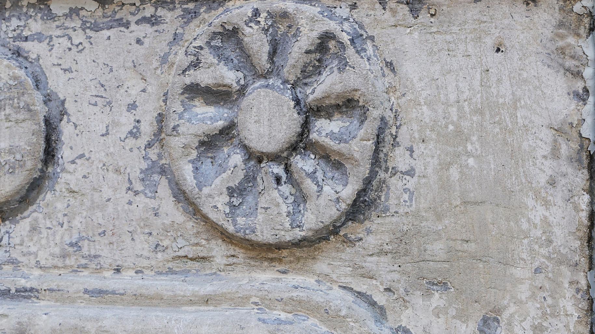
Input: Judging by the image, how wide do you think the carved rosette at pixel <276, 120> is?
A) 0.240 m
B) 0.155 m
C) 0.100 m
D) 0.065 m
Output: C
